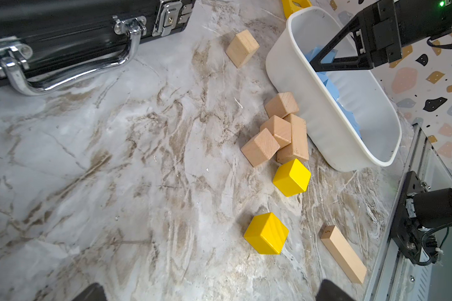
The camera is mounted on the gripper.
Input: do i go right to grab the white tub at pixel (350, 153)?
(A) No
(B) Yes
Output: B
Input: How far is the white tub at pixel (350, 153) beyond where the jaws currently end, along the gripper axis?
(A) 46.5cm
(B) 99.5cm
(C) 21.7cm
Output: C
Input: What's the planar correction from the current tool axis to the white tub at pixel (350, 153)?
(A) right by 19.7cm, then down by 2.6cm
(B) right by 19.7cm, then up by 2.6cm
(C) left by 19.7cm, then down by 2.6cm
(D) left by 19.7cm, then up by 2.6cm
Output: A
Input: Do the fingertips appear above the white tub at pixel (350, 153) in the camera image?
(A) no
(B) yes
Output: A
